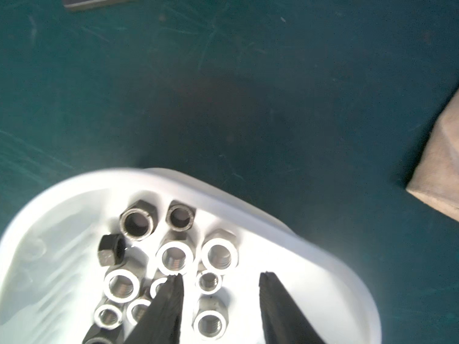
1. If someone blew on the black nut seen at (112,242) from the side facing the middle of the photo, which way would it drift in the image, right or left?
Left.
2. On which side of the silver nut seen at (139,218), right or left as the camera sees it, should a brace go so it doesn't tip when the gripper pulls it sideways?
Right.
